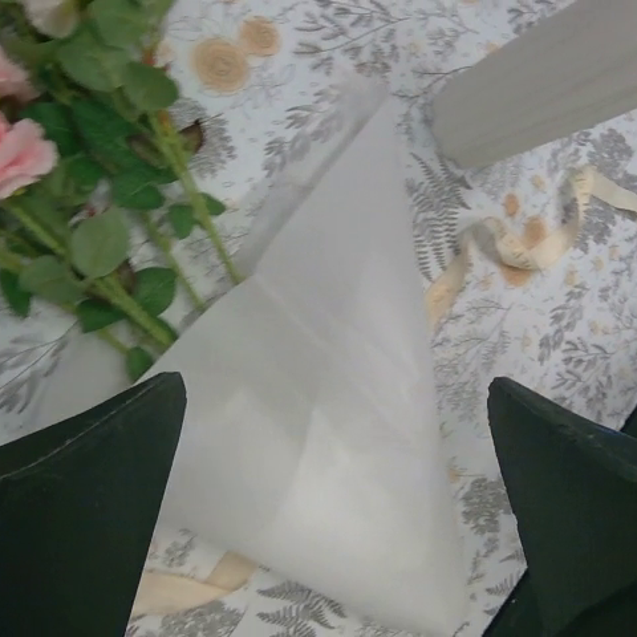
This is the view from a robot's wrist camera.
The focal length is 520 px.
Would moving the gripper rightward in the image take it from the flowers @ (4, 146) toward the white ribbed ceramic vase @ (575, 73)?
Yes
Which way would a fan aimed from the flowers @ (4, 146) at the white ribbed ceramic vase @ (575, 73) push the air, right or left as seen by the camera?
Right
